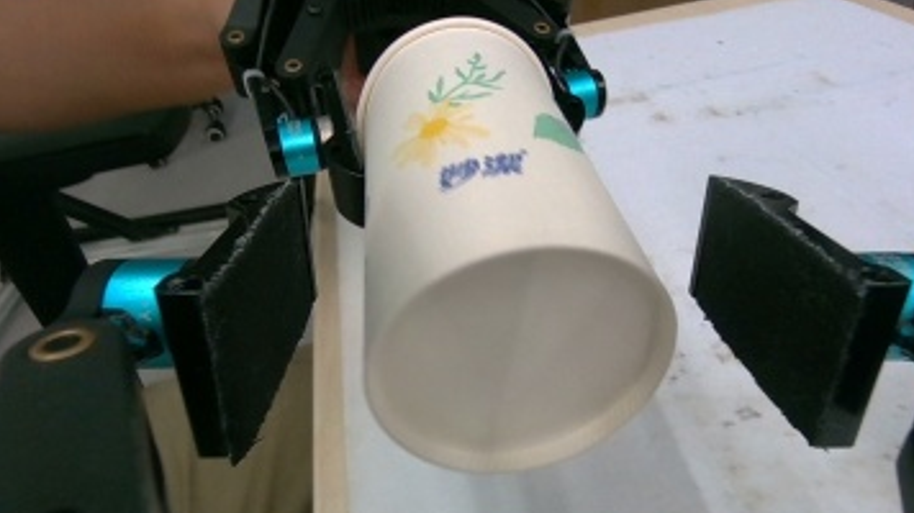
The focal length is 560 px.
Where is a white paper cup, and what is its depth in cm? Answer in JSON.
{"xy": [522, 314], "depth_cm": 8.1}
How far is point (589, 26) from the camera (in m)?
0.61
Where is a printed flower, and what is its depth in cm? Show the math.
Location: (442, 126)
Endpoints: (396, 153), (472, 113)
Span in the image = sqrt((472 - 396)^2 + (153 - 113)^2) = 86 px
Actual span: about 1.5 cm
Distance = focal length * actual span / span in the image = 560 * 1.5 / 86 = 9.8 cm
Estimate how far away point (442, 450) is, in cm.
9.2
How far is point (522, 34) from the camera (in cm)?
16.9
